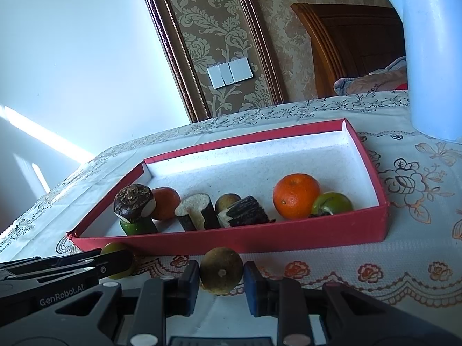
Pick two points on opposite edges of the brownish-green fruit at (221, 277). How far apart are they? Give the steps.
Physical size ~ 2.6 cm
Opposite edges: (221, 247), (221, 294)
Apparent size = 294 - 247 = 47 px
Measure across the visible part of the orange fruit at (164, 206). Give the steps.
Physical size ~ 3.6 cm
Opposite edges: (164, 220), (166, 187)
Apparent size = sqrt((166 - 164)**2 + (220 - 187)**2) = 33 px
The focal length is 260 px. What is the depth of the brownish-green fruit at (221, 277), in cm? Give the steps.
Depth = focal length * physical size / apparent size = 260 * 2.6 / 47 = 14.4 cm
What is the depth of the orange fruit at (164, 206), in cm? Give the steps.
Depth = focal length * physical size / apparent size = 260 * 3.6 / 33 = 28.4 cm
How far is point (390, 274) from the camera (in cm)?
14.0
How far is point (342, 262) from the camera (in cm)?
16.5
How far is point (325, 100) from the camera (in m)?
0.533
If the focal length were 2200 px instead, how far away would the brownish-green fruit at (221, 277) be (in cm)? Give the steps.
Depth = focal length * physical size / apparent size = 2200 * 2.6 / 47 = 121.7 cm
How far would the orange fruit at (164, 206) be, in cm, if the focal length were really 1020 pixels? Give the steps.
Depth = focal length * physical size / apparent size = 1020 * 3.6 / 33 = 111.3 cm
